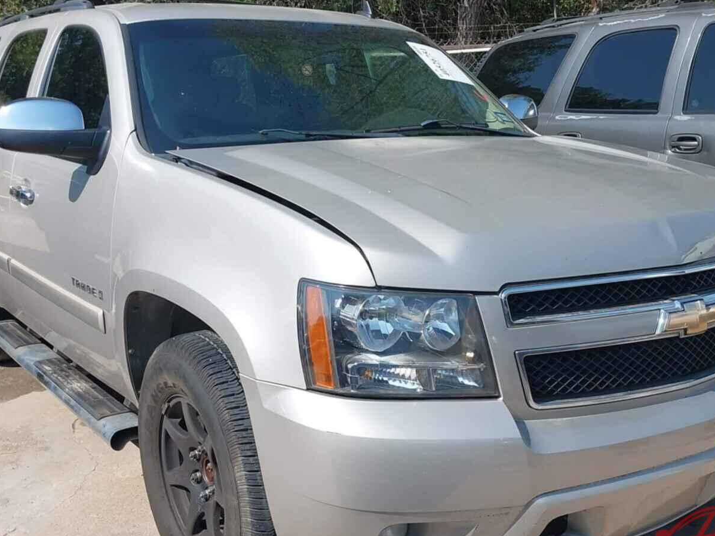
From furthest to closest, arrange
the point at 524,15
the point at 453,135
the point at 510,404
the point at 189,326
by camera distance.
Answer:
1. the point at 524,15
2. the point at 453,135
3. the point at 189,326
4. the point at 510,404

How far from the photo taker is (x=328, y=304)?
2.52m

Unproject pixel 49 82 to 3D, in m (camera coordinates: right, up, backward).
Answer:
(-1.36, 0.82, -4.43)

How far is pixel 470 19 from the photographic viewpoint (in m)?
12.6

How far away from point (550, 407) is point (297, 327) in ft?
2.25

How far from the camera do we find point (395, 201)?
2813 millimetres

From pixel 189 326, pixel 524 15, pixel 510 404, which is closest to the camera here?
pixel 510 404

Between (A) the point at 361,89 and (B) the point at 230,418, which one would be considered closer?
(B) the point at 230,418

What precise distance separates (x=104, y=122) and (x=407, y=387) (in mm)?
1810

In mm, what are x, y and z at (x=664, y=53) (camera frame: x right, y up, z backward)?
(1954, 1366, -6324)

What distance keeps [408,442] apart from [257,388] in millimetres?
456

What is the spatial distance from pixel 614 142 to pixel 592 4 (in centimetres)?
767

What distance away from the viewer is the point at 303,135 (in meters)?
3.61

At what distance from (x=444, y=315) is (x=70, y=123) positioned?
68.8 inches

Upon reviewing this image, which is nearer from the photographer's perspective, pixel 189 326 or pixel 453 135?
pixel 189 326

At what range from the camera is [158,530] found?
3373mm

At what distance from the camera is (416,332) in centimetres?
251

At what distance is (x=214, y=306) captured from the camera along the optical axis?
2809 mm

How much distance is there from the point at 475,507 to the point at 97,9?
2.78 m

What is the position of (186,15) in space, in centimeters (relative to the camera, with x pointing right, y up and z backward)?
(-69, 102, -403)

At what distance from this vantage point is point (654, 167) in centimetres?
346

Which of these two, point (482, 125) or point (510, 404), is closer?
point (510, 404)

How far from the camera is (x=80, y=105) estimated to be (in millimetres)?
4004
